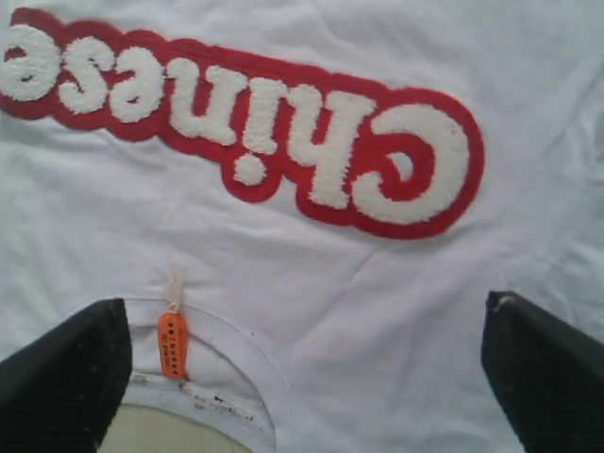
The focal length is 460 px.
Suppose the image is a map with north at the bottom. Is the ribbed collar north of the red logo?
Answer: Yes
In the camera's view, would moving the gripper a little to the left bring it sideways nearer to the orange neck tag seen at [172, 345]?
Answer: Yes
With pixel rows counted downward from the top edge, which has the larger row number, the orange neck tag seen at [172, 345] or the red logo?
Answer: The orange neck tag
